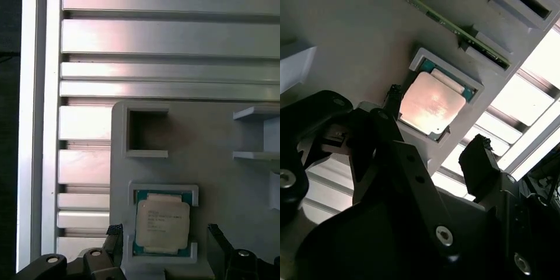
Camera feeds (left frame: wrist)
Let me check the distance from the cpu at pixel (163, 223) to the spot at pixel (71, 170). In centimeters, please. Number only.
9.4

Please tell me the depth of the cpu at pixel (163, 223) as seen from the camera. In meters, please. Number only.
0.185

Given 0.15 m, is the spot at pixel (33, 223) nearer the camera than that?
no

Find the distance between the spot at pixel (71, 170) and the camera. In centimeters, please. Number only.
21.2

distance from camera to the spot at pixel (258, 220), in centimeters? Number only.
19.8

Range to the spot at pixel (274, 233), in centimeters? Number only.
19.7

